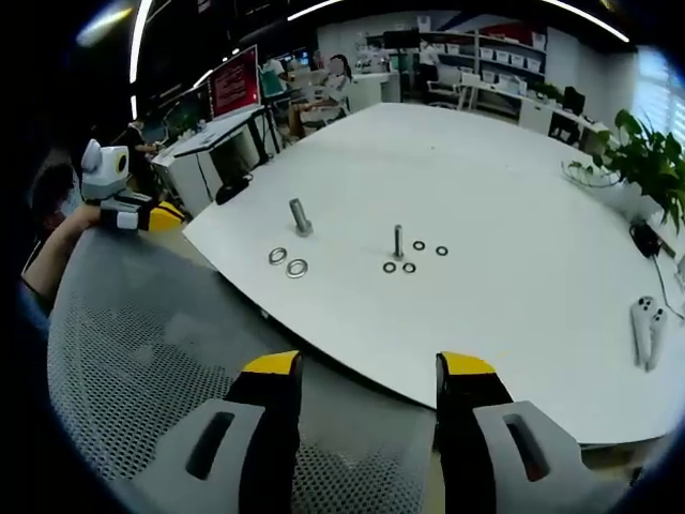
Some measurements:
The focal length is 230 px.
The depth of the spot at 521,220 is 355mm.
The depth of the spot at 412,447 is 154mm.
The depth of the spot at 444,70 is 3474mm.
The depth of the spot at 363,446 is 161mm.
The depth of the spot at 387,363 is 236mm.
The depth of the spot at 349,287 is 312mm.
